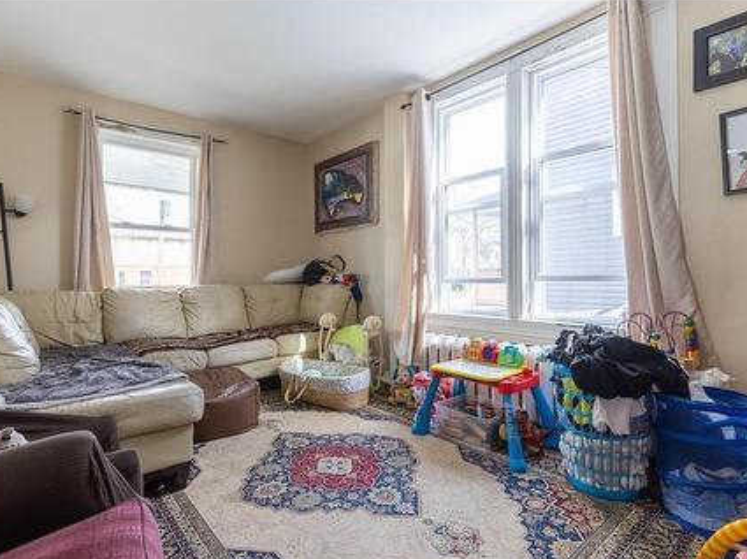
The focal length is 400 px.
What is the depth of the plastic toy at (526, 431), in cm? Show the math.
Opposite edges: (490, 434), (547, 434)
Physical span: about 32.4 cm
Span in pixels = 547 - 490 = 57 px
Distance from the camera = focal length * physical span / span in pixels = 400 * 32.4 / 57 = 227.4 cm
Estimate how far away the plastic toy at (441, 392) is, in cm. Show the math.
Opposite edges: (412, 387), (452, 387)
Physical span: about 28.3 cm
Span in pixels = 452 - 412 = 40 px
Distance from the camera = focal length * physical span / span in pixels = 400 * 28.3 / 40 = 283.0 cm
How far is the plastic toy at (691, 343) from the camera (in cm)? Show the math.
Opposite edges: (691, 317), (692, 370)
Physical span: about 25.0 cm
Span in pixels = sqrt((692 - 691)^2 + (370 - 317)^2) = 53 px
Distance from the camera = focal length * physical span / span in pixels = 400 * 25.0 / 53 = 188.7 cm
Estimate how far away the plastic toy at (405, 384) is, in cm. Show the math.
Opposite edges: (408, 365), (403, 408)
Physical span: about 33.6 cm
Span in pixels = sqrt((408 - 403)^2 + (408 - 365)^2) = 43 px
Distance from the camera = focal length * physical span / span in pixels = 400 * 33.6 / 43 = 312.6 cm
